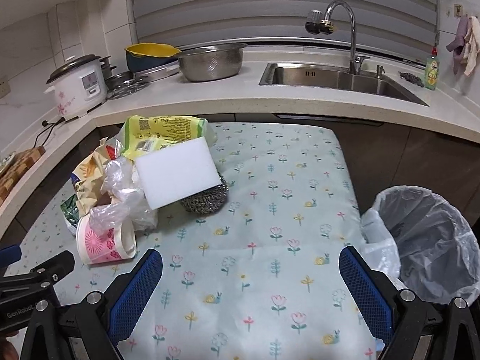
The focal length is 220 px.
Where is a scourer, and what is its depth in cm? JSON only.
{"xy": [204, 200], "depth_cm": 30.2}
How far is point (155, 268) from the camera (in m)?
0.102
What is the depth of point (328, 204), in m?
0.317
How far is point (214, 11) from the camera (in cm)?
79.9
